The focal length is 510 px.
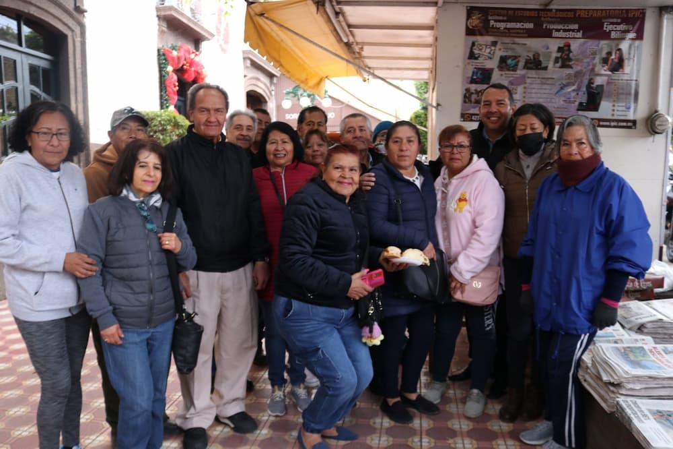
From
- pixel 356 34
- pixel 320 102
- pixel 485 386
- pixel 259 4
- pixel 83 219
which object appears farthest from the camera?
pixel 320 102

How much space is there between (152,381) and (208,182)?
1.09 meters

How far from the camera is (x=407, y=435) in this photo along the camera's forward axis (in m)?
3.14

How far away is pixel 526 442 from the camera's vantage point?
3027 millimetres

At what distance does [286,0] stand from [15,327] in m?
4.12

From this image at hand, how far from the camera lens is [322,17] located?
5055mm

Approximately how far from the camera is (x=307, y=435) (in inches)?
111

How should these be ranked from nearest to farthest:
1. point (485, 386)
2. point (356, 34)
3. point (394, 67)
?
point (485, 386), point (356, 34), point (394, 67)

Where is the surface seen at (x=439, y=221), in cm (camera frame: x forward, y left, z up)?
(336, -67, 2)

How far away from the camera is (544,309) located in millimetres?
2740

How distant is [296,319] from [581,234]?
150cm

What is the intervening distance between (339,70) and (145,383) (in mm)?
5824

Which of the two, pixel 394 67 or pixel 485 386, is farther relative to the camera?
pixel 394 67

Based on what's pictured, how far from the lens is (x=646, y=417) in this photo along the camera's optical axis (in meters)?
2.29

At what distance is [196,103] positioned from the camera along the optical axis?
295 centimetres

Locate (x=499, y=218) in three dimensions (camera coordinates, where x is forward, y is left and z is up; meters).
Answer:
(3.17, -1.00, 0.04)

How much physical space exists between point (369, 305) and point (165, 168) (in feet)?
4.17

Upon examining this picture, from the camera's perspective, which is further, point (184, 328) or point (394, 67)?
point (394, 67)

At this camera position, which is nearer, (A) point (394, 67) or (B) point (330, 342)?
(B) point (330, 342)

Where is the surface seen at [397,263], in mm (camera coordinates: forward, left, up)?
(2965, -351, -227)

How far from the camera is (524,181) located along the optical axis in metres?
3.20

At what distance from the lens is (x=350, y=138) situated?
3.90 m

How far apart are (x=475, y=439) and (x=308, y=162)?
213 centimetres
